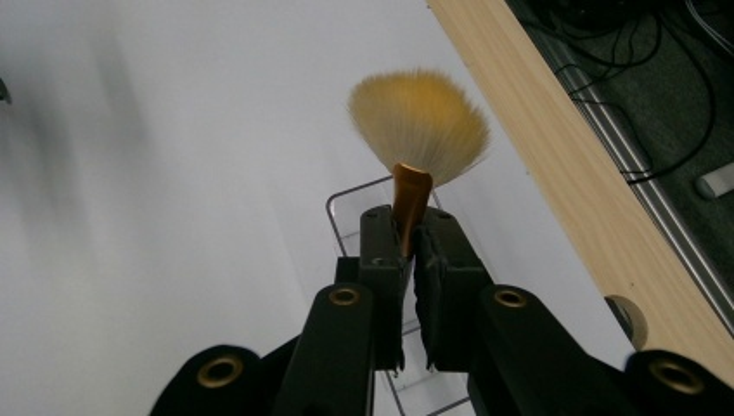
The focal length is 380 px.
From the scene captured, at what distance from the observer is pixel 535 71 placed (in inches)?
16.19

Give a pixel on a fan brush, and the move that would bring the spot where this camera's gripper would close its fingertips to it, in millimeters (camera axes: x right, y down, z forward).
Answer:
(419,123), offset (5, -30, -15)

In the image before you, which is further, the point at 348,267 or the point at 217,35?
the point at 217,35

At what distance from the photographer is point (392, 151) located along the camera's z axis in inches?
3.96

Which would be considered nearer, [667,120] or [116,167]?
[116,167]

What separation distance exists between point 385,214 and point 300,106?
25.8 cm

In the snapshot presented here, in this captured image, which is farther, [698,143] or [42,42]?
[698,143]

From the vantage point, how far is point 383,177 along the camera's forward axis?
325 mm

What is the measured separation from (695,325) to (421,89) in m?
0.390

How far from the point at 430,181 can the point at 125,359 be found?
0.286 meters

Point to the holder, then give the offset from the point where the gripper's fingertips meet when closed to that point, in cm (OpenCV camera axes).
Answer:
[345, 215], offset (-2.6, -0.3, 20.2)

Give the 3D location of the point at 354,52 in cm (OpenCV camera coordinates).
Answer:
(-1.1, -15.2, 36.6)

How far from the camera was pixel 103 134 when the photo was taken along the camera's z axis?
0.324m

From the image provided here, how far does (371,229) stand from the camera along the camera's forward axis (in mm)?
97

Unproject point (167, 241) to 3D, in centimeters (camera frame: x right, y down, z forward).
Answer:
(-15.9, 2.6, 30.0)

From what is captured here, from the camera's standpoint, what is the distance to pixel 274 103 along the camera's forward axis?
1.126 feet

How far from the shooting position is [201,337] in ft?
0.917

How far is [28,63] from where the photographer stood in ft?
1.113

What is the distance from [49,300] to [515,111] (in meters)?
0.446
